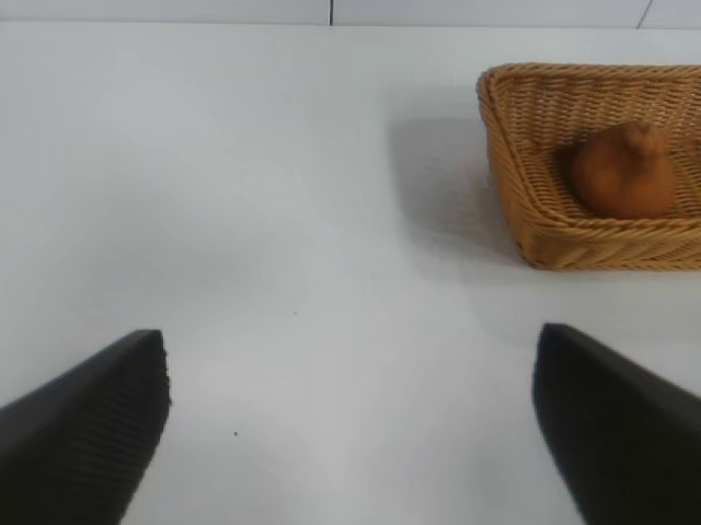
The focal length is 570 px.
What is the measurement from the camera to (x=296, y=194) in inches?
19.66

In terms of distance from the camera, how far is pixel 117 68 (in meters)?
0.59

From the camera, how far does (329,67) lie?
0.62 metres

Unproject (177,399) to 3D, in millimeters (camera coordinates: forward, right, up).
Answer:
(120, -38, -32)

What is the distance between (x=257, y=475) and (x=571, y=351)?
28.8cm

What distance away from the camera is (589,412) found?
94mm

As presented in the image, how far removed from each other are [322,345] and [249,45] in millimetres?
387

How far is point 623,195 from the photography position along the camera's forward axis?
0.47 metres

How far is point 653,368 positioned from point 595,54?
1.346 ft

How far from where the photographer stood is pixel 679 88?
1.686ft

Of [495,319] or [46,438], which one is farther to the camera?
[495,319]

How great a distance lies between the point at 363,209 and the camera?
1.618 ft

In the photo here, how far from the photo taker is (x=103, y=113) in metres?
0.55

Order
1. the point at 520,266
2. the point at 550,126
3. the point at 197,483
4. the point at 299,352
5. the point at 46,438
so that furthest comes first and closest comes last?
the point at 550,126 > the point at 520,266 > the point at 299,352 > the point at 197,483 > the point at 46,438

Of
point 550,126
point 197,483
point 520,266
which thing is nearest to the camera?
point 197,483

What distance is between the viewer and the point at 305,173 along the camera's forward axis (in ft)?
1.70

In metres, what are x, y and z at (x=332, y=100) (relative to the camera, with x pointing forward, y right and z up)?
(0.585, -0.026, 0.153)

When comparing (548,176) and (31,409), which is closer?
(31,409)

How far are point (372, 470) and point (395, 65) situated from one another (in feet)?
1.45

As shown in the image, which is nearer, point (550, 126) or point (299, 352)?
point (299, 352)

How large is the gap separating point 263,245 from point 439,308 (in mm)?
150

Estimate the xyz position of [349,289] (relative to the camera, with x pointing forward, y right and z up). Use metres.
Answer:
(0.440, -0.006, -0.032)

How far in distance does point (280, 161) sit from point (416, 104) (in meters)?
0.16
